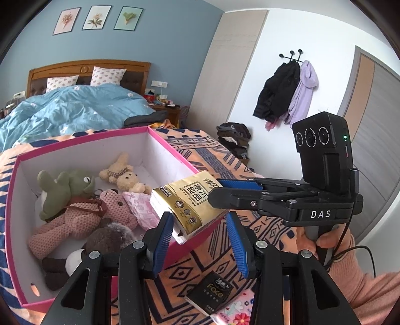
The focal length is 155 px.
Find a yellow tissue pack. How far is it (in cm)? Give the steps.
Location: (186, 204)
Opposite edges: (176, 180), (207, 224)
Size in pixels = sqrt((207 - 176)^2 + (224 - 180)^2) = 54 px
Actual size ≈ 4.9 cm
Distance from the camera = focal length * actual size / size in pixels = 155 * 4.9 / 54 = 14.1 cm
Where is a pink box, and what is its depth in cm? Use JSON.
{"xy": [165, 142], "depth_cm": 27.6}
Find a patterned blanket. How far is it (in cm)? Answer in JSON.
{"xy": [217, 160], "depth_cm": 50.7}
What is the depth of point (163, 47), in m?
1.513
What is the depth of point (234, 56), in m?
1.541
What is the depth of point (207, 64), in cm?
191.7
